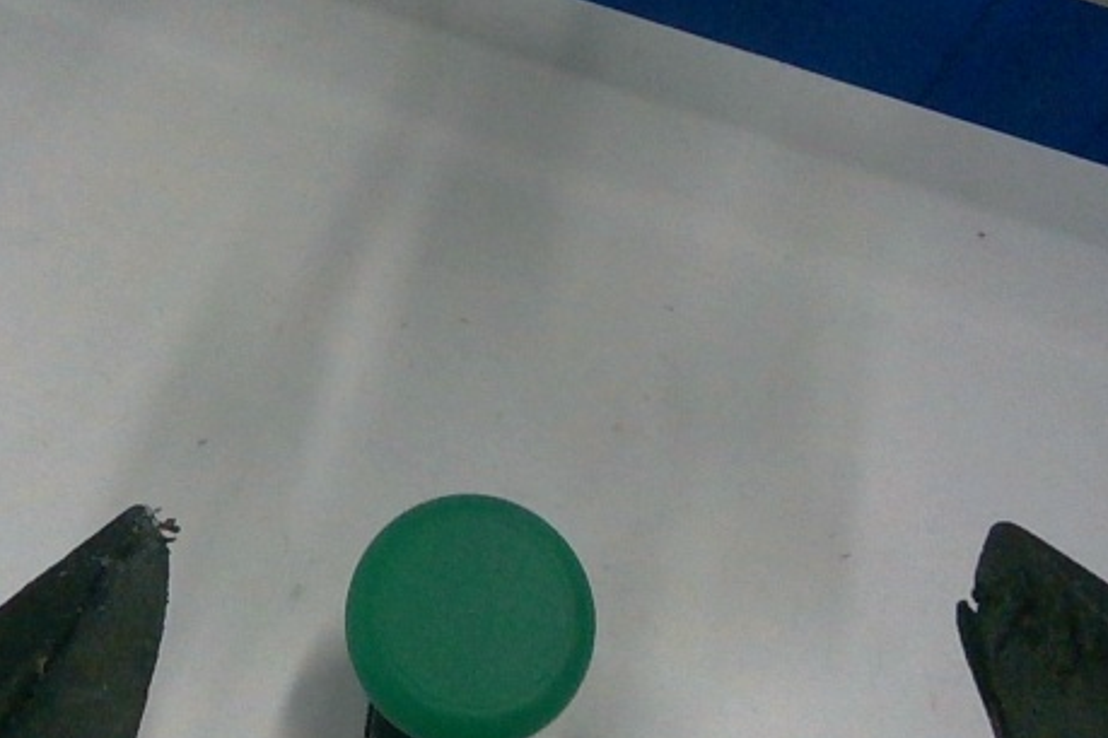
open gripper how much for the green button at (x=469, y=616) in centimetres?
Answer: 3.7
